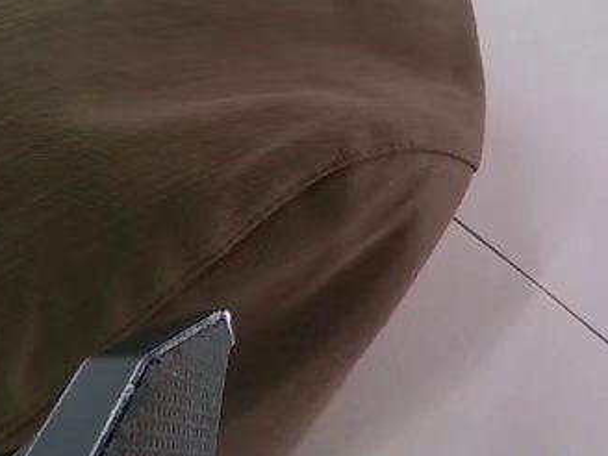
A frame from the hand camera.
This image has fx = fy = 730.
### Which object, the spot at pixel (514, 377) or the spot at pixel (195, 399), has more distance to the camera?
A. the spot at pixel (195, 399)
B. the spot at pixel (514, 377)
B

### Of the two, the spot at pixel (154, 384) and the spot at pixel (449, 175), which is closest to the camera?
A. the spot at pixel (449, 175)
B. the spot at pixel (154, 384)
B

### Would the spot at pixel (399, 438) be farther from the viewpoint than the spot at pixel (329, 180)?
A. No
B. Yes
B

### distance from the spot at pixel (399, 438) to the spot at pixel (329, 180)?
A. 6.3 cm
B. 9.3 cm
B

### the camera and the spot at pixel (464, 447) more than 10 cm apart?
A. No
B. Yes
B

### Estimate, in the real 3D scene, the distance from the spot at pixel (154, 384) to the spot at pixel (464, 447).
A. 26.8 cm
B. 15.5 cm
C. 46.2 cm
B

